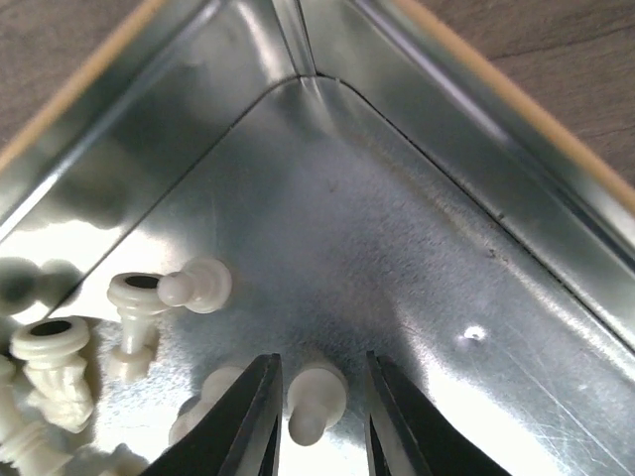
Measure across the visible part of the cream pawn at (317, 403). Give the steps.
Real span ~ 2.1 cm
Opposite edges: (317, 363), (317, 441)
Span in pixels = 441 - 363 = 78 px
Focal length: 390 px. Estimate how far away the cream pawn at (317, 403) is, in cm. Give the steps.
Depth = focal length * real span / span in pixels = 390 * 2.1 / 78 = 10.5 cm
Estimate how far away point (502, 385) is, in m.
0.10
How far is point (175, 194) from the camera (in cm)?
11.6
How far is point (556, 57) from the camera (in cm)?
11.0
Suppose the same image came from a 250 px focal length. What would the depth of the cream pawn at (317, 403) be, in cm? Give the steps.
Depth = focal length * real span / span in pixels = 250 * 2.1 / 78 = 6.7 cm
